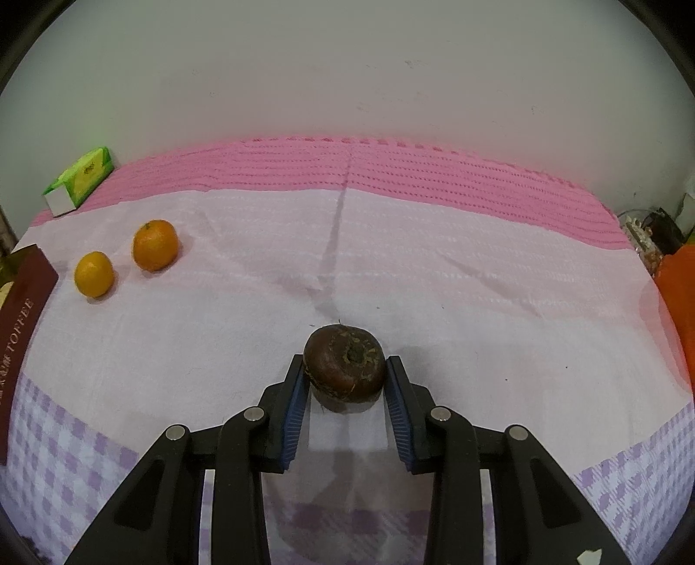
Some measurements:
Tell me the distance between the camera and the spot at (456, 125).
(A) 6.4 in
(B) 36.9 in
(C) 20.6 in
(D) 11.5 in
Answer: (D) 11.5 in
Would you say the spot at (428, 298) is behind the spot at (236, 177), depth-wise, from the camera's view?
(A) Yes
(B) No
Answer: (B) No
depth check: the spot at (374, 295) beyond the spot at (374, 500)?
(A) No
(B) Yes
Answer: (B) Yes
